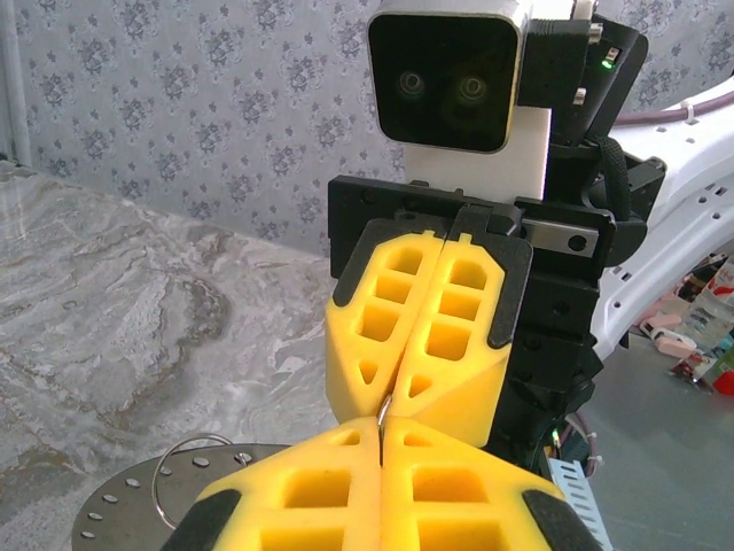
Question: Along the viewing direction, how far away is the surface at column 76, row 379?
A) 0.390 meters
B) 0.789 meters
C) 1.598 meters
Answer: A)

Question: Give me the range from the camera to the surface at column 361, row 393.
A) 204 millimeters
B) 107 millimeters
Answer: B)

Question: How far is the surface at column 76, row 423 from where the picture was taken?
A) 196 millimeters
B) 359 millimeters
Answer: B)

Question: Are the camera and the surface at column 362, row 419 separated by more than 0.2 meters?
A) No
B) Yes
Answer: A)

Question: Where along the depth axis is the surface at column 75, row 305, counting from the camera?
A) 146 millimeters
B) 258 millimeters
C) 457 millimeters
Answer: C)

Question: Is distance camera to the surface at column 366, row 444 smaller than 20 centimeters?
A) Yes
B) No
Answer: A)

